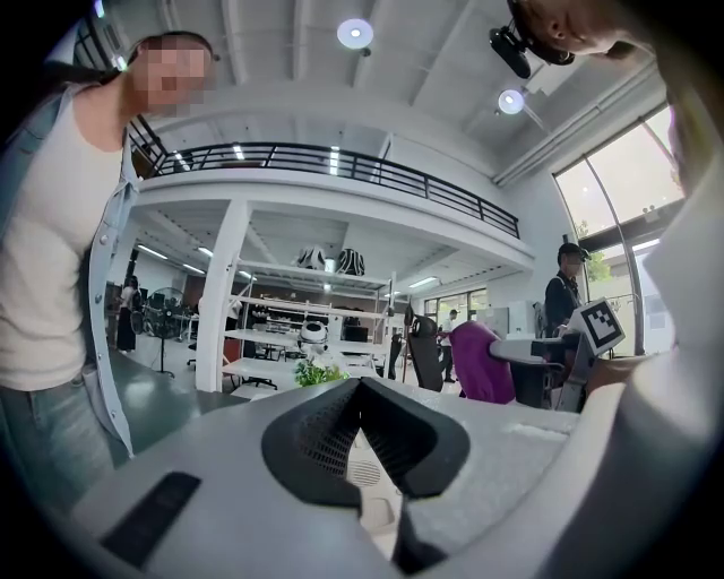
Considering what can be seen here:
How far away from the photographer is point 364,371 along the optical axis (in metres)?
2.220

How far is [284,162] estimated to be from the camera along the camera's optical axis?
2201 millimetres

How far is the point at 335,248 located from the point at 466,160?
3787 mm

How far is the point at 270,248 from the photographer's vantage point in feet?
12.819

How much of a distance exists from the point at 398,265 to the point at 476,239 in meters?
1.993

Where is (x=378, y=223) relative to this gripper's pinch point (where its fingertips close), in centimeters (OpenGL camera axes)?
(24.4, 95.2, -204.9)

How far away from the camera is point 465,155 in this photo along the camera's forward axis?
3036mm

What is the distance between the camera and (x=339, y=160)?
2354 millimetres

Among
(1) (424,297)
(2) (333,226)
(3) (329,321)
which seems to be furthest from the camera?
(3) (329,321)

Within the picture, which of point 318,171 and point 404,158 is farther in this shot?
point 404,158

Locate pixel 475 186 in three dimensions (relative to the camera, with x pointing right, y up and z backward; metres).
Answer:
(2.693, 2.440, -3.134)

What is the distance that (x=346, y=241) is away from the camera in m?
3.083

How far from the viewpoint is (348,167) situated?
7.893 ft

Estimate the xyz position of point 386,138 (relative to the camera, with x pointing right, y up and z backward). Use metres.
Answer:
(0.677, 3.841, -3.415)

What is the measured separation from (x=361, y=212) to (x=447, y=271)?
313.6cm

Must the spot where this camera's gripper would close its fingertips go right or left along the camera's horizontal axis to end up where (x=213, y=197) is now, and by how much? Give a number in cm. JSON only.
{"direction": "left", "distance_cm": 195.1}

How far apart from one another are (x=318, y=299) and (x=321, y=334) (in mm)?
4972

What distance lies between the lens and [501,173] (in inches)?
115.34

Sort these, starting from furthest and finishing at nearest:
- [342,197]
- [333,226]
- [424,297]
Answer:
[424,297] > [333,226] > [342,197]

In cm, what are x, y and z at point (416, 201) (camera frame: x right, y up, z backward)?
(79.1, 123.1, -212.7)

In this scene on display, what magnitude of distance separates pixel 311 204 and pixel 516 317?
406.2 cm

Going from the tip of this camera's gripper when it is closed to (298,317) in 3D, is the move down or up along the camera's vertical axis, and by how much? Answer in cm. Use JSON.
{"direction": "down", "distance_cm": 99.8}

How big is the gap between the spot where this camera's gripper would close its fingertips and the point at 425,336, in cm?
123.3

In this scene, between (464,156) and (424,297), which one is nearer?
(464,156)

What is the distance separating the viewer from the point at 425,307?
5.638 m

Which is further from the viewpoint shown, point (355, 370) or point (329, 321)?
point (329, 321)

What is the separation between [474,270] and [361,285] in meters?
3.202
